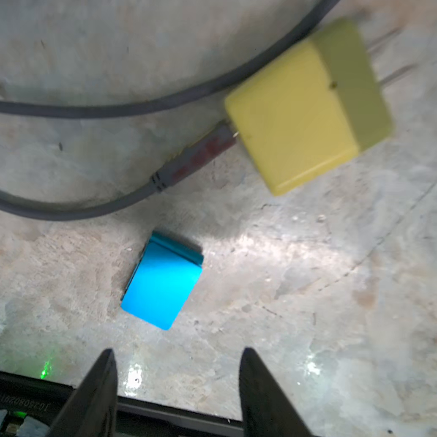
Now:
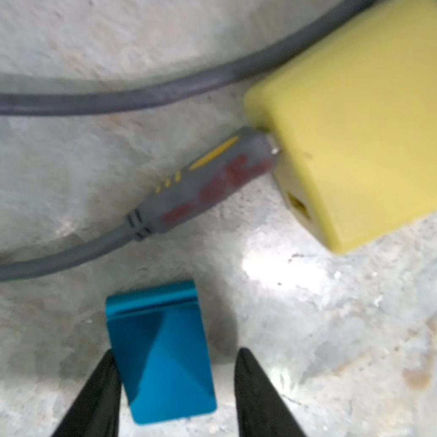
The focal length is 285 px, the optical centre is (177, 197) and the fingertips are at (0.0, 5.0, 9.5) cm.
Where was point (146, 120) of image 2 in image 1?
[162, 118]
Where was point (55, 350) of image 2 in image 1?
[108, 268]
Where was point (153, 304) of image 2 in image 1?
[169, 238]
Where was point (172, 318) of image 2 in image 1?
[180, 248]
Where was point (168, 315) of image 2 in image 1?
[178, 246]
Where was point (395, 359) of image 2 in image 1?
[346, 283]
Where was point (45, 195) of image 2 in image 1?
[102, 166]
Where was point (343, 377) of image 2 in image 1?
[306, 295]
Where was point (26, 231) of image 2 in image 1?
[90, 190]
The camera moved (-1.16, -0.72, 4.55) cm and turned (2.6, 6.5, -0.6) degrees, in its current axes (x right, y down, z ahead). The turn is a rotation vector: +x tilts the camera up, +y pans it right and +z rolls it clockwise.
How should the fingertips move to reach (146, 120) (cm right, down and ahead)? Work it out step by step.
Same point in image 1: (162, 118)
Lens distortion: small
With the camera's turn undone = (162, 118) rotated by (-2.6, -6.5, 0.6) degrees = (130, 131)
Parallax in x = 130 - 146 = -16 px
Pixels from centre = 130 - 177 = -47 px
Depth = (focal length * move right - pixels from centre * move ahead) / parallax = (285 * (-1.16) - (-47) * 4.55) / (-16) = (-330.6 - (-213.85)) / (-16) = -116.75 / (-16) = 7.3 cm
Right of the camera = (x - centre x) * depth / focal length = (146 - 177) * 7.3 / 285 = -0.8 cm
Down from the camera = (y - centre y) * depth / focal length = (120 - 197) * 7.3 / 285 = -2.0 cm
Offset = (right, down, depth) - fingertips = (-0.8, -2.0, 7.3) - (0.0, 5.0, 9.5) = (-0.8, -7.0, -2.2) cm
Between the fingers? no
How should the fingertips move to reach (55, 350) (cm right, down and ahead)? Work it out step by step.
Same point in image 1: (108, 268)
Lens distortion: small
With the camera's turn undone = (108, 268) rotated by (-2.6, -6.5, 0.6) degrees = (71, 284)
Parallax in y = 284 - 350 = -66 px
Pixels from centre = 284 - 197 = 87 px
Depth = (focal length * move down - pixels from centre * move ahead) / parallax = (285 * (-0.72) - 87 * 4.55) / (-66) = (-205.2 - 395.85) / (-66) = -601.05 / (-66) = 9.1 cm
Right of the camera ~ -3.9 cm
Down from the camera ~ 4.6 cm
Offset = (right, down, depth) - fingertips = (-3.9, 4.6, 9.1) - (0.0, 5.0, 9.5) = (-3.9, -0.4, -0.4) cm
Between the fingers? maybe
